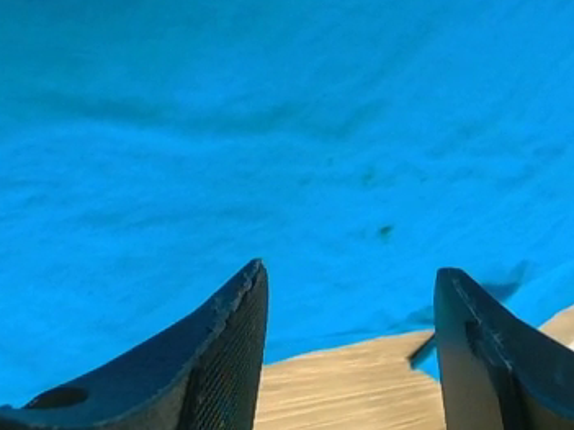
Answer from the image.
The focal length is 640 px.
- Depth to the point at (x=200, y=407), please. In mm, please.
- Looks like 84 mm.
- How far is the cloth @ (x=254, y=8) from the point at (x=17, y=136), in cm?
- 6.7 cm or so.
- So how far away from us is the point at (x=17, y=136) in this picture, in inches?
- It's roughly 6.5 in from the lens.
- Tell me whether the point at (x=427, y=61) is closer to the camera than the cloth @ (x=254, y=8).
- No.
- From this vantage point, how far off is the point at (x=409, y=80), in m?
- The depth is 0.218 m.
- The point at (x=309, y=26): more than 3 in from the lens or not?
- Yes.
